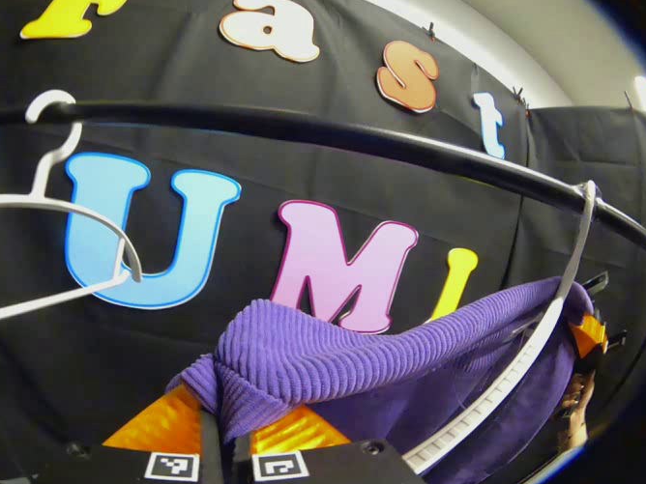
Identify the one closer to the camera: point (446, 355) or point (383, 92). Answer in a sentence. Point (446, 355) sits closer.
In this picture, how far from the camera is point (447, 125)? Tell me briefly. 0.78 m.
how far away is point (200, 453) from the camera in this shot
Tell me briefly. Close to 0.07 m.
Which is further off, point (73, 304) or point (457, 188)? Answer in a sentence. Point (457, 188) is further away.
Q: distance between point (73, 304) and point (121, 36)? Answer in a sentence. I'd say 0.65 m.
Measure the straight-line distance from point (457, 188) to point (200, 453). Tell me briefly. Roughly 0.86 m.
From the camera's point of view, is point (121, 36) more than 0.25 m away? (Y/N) Y
